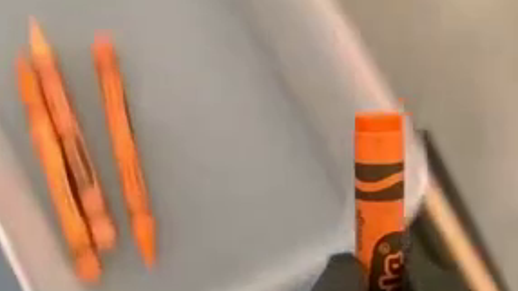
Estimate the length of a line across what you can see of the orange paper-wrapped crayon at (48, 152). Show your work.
True size ≈ 9.2 cm
Edges: (18, 62), (92, 281)
Size in pixels = √((92 - 18)² + (281 - 62)²) = 231 px
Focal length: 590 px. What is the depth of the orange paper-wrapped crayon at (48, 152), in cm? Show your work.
Depth = focal length · true size / size in pixels = 590 · 9.2 / 231 = 23.5 cm
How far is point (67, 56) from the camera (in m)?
0.24
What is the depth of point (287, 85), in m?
0.26
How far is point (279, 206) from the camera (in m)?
0.24
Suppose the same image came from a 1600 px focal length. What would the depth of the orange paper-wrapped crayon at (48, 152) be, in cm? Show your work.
Depth = focal length · true size / size in pixels = 1600 · 9.2 / 231 = 63.7 cm
